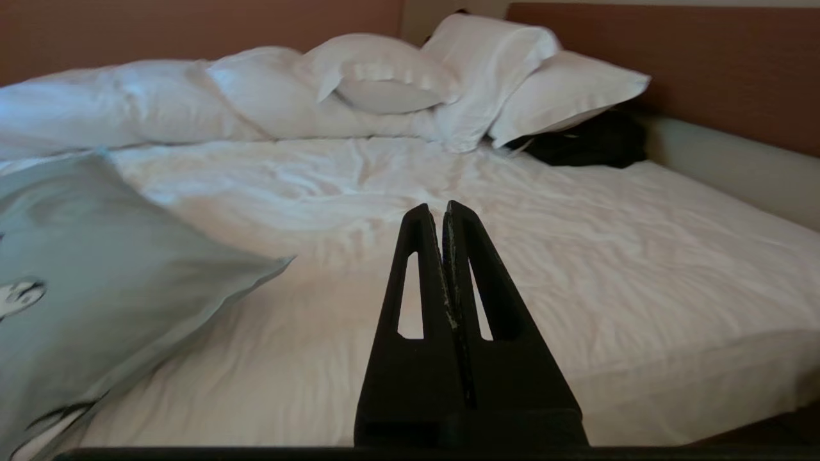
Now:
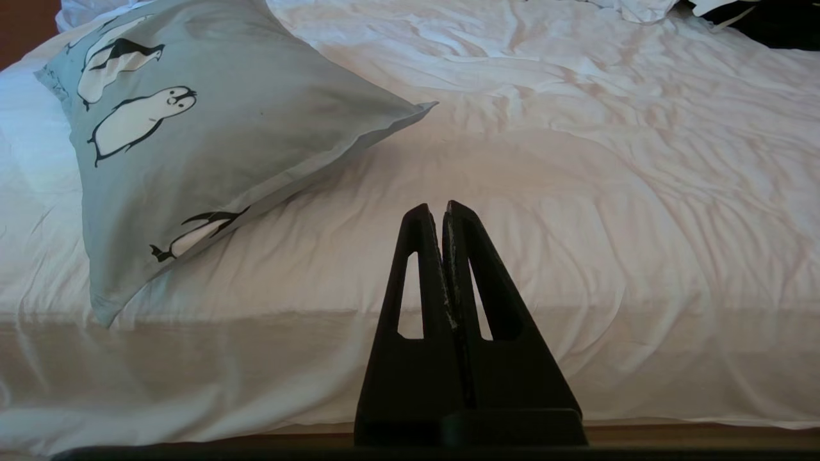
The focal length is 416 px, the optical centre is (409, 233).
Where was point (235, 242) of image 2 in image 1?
[93, 430]
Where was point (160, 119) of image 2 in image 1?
[3, 317]
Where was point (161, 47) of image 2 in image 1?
[2, 237]
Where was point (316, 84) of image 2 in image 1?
[177, 257]
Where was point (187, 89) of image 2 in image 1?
[34, 281]
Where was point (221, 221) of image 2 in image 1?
[77, 413]
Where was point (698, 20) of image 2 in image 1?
[500, 148]
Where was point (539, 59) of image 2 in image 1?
[384, 191]
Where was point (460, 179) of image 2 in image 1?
[327, 314]
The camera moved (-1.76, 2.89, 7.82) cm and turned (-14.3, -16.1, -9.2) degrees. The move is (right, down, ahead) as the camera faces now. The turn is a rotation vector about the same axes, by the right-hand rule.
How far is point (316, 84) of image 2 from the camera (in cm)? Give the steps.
Same point in image 1: (177, 257)
Lens distortion: small
Without the rotation = (177, 257) rotated by (14.3, 16.1, 9.2) degrees = (316, 129)
Shift in y = 129 − 84 = 45 px
Pixels from centre = 129 − 233 = -104 px
Depth = (focal length × move down − pixels from centre × move ahead) ÷ shift = (416 × 2.89 − (-104) × 7.82) ÷ 45 = (1202.24 − (-813.28)) ÷ 45 = 2015.52 ÷ 45 = 44.8 cm
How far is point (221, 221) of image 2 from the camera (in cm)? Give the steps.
Same point in image 1: (77, 413)
Lens distortion: small
Without the rotation = (77, 413) rotated by (14.3, 16.1, 9.2) degrees = (237, 247)
Shift in y = 247 − 221 = 26 px
Pixels from centre = 247 − 233 = 14 px
Depth = (focal length × move down − pixels from centre × move ahead) ÷ shift = (416 × 2.89 − 14 × 7.82) ÷ 26 = (1202.24 − 109.48) ÷ 26 = 1092.76 ÷ 26 = 42.0 cm
